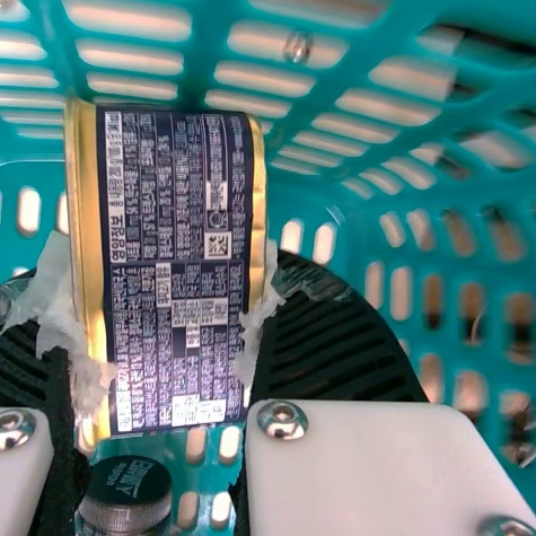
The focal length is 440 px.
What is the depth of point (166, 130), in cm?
10.2
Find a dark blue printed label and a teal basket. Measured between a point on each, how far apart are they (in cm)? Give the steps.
Dark blue printed label: at (174, 169), depth ≈ 10.3 cm
Teal basket: at (427, 242), depth ≈ 17.9 cm
Difference in the image plane ≈ 9.9 cm
Depth difference = 17.9 − 10.3 = 7.6 cm
Total distance = √(difference in the image plane² + depth difference²) = √(9.9² + 7.6²) = 12.5 cm
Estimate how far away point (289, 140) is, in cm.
17.0
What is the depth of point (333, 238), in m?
0.228
